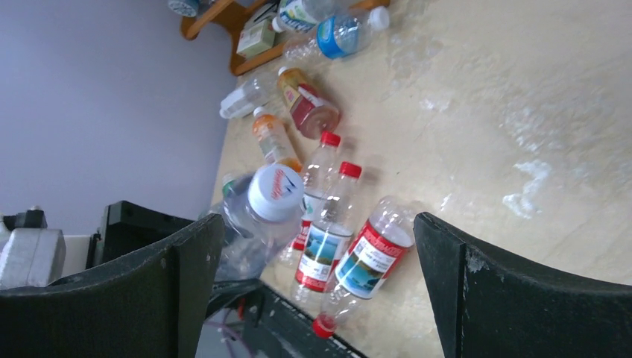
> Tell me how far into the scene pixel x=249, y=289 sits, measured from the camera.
29.7 cm.
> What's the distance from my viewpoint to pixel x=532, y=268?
8.1 cm.
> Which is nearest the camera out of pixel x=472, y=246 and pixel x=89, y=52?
Pixel x=472, y=246.
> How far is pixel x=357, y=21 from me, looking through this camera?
50.1 cm.
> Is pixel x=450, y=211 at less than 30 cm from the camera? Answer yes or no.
No.
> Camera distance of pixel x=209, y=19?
67.6 cm.
